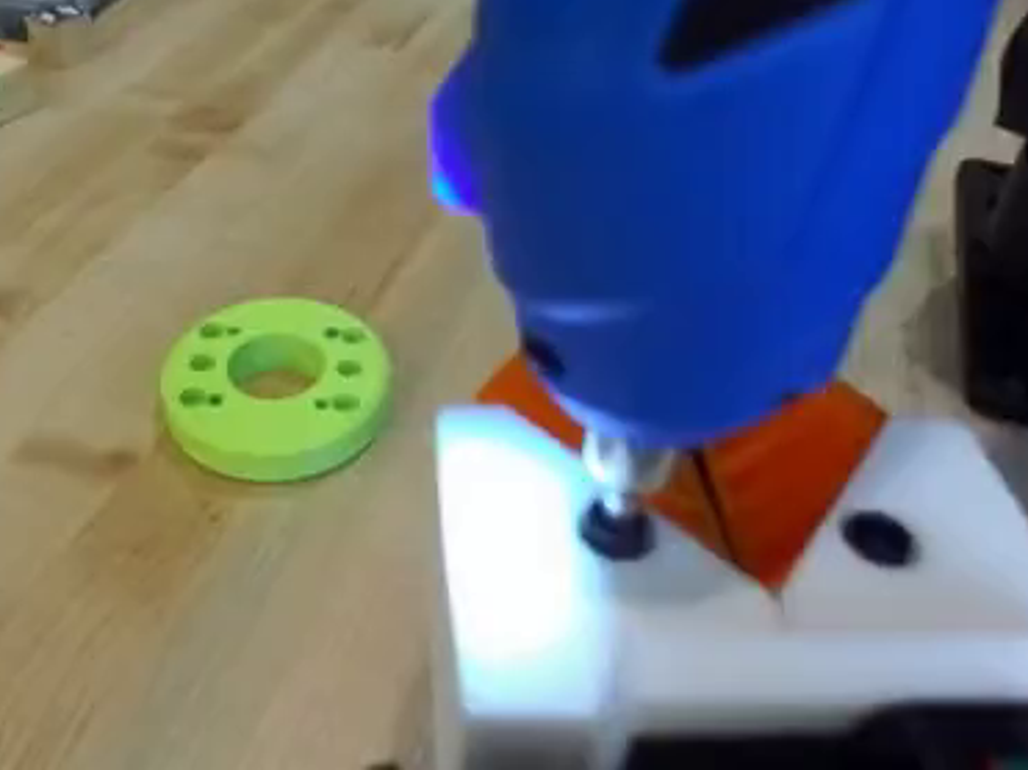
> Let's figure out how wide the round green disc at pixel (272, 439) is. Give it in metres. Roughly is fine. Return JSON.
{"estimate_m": 0.09}
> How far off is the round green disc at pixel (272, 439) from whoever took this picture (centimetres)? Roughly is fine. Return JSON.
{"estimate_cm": 36}
